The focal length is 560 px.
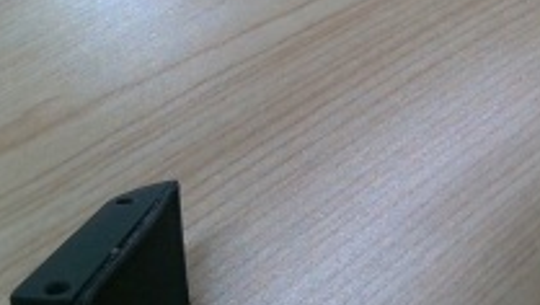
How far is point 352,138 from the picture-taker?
0.121m

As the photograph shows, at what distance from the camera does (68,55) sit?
0.139 m

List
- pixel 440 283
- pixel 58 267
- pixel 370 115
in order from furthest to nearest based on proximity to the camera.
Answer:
pixel 370 115 > pixel 440 283 > pixel 58 267

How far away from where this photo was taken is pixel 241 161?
0.393ft

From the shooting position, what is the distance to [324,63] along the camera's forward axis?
0.133m

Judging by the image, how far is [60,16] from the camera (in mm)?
147

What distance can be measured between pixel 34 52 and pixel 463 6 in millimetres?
105

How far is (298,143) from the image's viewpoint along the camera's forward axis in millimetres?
121

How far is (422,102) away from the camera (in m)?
0.125

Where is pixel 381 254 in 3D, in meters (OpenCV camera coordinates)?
(0.022, 0.020, 0.106)

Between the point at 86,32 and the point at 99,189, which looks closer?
the point at 99,189

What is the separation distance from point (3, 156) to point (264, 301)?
0.064 meters

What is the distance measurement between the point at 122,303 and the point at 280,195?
49 mm

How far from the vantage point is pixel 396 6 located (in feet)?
0.465

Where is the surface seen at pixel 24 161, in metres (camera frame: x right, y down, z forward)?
(-0.051, 0.002, 0.124)

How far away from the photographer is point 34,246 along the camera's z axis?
0.113 metres

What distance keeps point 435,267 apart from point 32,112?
0.304ft

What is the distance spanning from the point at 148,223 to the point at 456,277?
58 millimetres

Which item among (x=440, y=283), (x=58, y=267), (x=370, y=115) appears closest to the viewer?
(x=58, y=267)

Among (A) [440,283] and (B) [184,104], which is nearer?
(A) [440,283]

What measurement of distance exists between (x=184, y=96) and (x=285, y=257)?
45 millimetres

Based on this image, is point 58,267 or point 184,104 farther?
point 184,104

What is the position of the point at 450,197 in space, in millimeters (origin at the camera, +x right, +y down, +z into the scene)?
(37, 9, 111)
